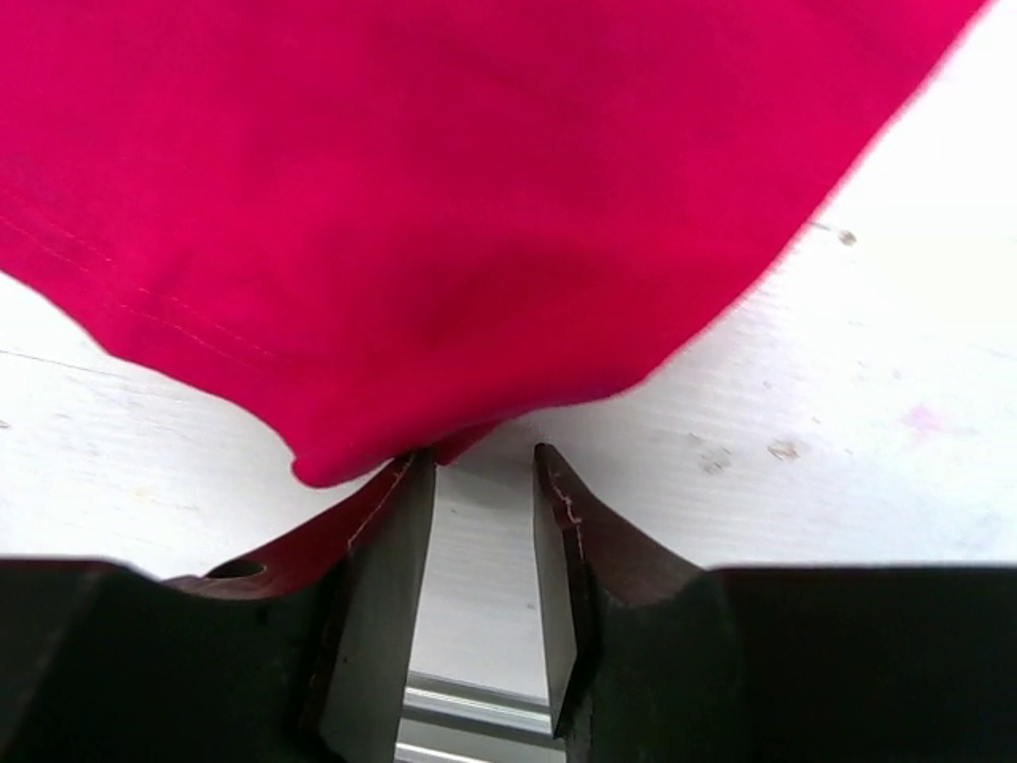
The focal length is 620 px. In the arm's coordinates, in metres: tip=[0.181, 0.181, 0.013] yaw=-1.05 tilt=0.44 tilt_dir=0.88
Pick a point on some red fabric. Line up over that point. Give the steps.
Red fabric: at (398, 226)
Spot straight below the gripper: (484, 454)
Gap right in the picture ≈ -0.017 m
Gap up in the picture ≈ 0.056 m
Picture right, in the arm's axes = (cos(yaw), sin(yaw)) = (cos(-1.05), sin(-1.05)) = (0.498, -0.867)
Picture up, in the arm's axes = (-sin(yaw), cos(yaw)) = (0.867, 0.498)
Move = gap right × picture right + gap up × picture up = -0.017 × (0.498, -0.867) + 0.056 × (0.867, 0.498) = (0.040, 0.043) m
Goal = tip + move = (0.181, 0.181) + (0.040, 0.043) = (0.221, 0.224) m
Distance to move = √(0.040² + 0.043²) = 0.059 m
Lined up to begin with (within 0.02 m)? 0.059 ≥ 0.02, so no
